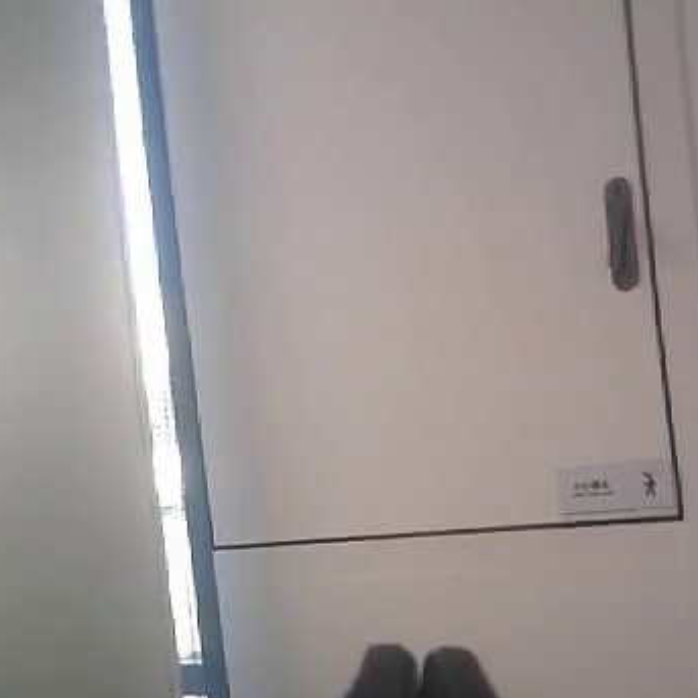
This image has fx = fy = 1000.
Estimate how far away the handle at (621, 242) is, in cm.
94.6
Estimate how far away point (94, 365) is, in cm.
130.0
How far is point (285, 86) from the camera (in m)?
1.152
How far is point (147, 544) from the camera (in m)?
1.290
